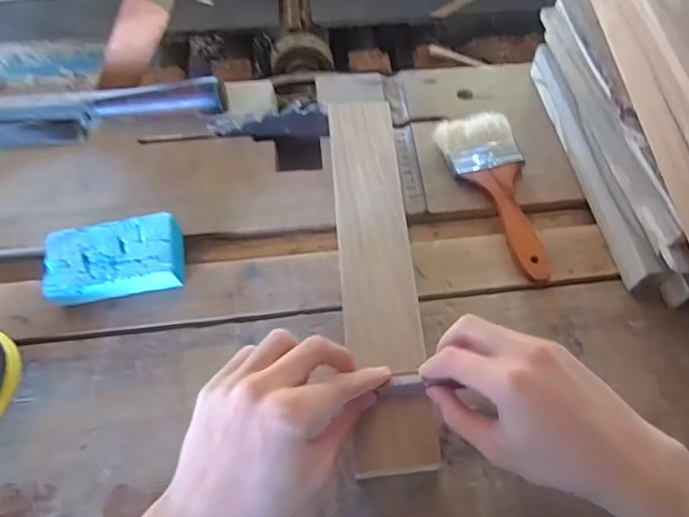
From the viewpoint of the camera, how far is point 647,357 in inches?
15.29

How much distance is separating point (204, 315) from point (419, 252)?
0.190 m

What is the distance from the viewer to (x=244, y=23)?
0.750 metres

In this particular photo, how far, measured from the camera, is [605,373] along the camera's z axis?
384 mm

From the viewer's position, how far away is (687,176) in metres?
0.346

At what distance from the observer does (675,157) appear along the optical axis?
361 mm

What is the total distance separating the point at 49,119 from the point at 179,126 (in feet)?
0.436

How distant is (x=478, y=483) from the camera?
13.62 inches

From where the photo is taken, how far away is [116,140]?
1.740 feet

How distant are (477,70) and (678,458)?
1.441 feet

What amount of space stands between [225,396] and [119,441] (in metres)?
0.133

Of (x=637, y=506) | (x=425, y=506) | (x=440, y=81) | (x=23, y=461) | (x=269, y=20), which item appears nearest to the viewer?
(x=637, y=506)

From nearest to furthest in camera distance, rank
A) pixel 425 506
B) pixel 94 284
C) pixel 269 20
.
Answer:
pixel 425 506 → pixel 94 284 → pixel 269 20

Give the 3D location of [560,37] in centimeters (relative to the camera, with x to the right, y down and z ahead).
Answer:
(21.9, -22.3, 49.9)

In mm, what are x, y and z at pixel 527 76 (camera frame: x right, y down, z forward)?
(204, -201, 550)

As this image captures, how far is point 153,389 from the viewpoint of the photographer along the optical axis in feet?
1.309

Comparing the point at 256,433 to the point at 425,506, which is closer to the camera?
the point at 256,433

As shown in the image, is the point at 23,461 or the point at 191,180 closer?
the point at 23,461

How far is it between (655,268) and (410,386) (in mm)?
225

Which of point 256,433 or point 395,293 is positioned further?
point 395,293

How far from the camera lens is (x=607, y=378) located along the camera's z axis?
0.382 m

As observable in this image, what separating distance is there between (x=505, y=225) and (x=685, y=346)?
180 mm

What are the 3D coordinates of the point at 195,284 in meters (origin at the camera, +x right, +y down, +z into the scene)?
(-0.125, 0.023, 0.442)
